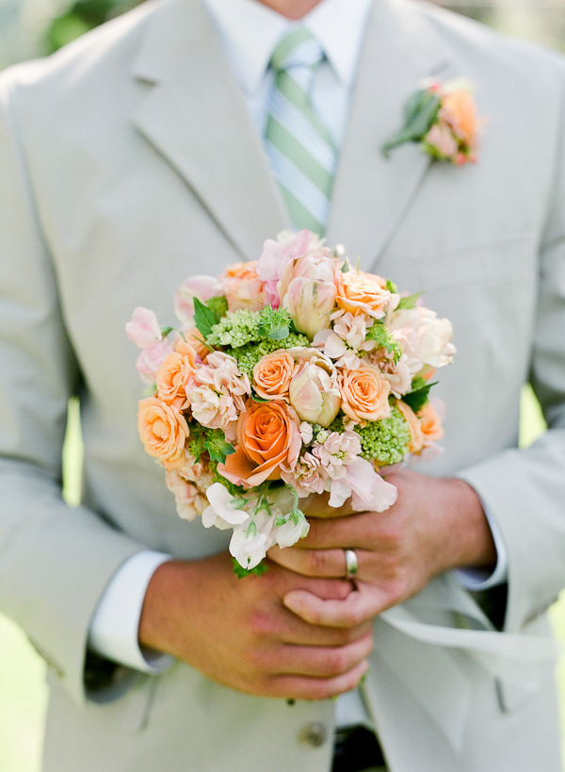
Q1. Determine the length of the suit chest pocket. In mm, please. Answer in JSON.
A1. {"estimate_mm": 100}

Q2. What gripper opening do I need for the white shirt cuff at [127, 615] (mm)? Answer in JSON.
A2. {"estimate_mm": 86}

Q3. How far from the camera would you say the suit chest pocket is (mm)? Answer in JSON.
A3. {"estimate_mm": 860}

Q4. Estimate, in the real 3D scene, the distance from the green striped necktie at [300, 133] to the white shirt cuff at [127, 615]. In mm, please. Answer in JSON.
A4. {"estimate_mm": 412}

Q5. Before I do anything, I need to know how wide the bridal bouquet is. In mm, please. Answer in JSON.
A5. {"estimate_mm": 201}

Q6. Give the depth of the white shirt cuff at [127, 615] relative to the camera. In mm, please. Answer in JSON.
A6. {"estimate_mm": 831}

